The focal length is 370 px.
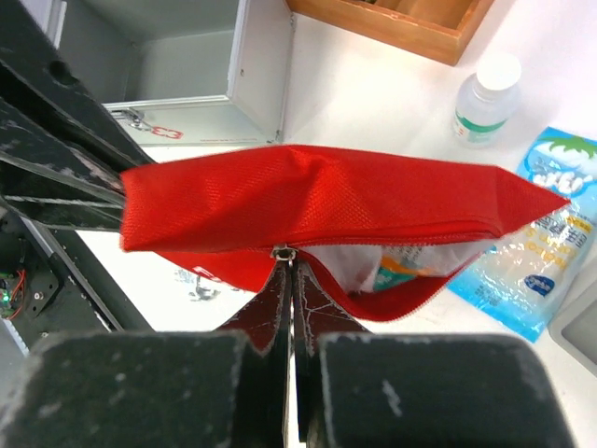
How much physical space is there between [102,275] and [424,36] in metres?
0.47

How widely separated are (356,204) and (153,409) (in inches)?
3.72

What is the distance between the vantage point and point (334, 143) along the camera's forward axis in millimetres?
395

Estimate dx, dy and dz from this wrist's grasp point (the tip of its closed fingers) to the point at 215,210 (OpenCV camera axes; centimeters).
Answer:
(-2.4, -2.1, -3.8)

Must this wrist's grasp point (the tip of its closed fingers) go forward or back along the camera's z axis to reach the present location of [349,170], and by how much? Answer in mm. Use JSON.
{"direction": "back", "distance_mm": 30}

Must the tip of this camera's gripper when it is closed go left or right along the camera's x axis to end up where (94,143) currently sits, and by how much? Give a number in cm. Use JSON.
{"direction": "left", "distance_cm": 7.3}

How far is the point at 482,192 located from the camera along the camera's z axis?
0.13 m

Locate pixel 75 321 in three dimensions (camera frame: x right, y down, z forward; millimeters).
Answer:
(-293, 126, 473)

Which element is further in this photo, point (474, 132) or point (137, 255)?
point (137, 255)

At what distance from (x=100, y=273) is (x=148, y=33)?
32.6cm

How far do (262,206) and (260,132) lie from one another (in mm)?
278

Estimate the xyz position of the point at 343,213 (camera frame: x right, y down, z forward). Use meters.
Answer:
(0.015, -0.004, 0.117)

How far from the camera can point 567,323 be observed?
27.7 cm

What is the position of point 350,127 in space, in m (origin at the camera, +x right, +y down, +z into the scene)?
(0.056, -0.105, 0.391)

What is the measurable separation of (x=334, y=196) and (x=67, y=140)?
3.90 inches

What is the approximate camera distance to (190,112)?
1.098ft

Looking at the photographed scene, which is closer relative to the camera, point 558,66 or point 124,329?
point 558,66

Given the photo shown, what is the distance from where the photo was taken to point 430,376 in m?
0.03

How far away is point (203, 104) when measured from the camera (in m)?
0.32

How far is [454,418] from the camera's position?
0.03 m

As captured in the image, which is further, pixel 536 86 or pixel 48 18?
pixel 48 18

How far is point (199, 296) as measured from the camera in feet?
1.32

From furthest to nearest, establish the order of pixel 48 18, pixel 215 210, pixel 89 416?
pixel 48 18
pixel 215 210
pixel 89 416

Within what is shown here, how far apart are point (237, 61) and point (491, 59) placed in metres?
0.20

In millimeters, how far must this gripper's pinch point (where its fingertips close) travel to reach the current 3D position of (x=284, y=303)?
53

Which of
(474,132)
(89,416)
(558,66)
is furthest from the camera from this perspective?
(558,66)

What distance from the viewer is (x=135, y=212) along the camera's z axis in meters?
0.11
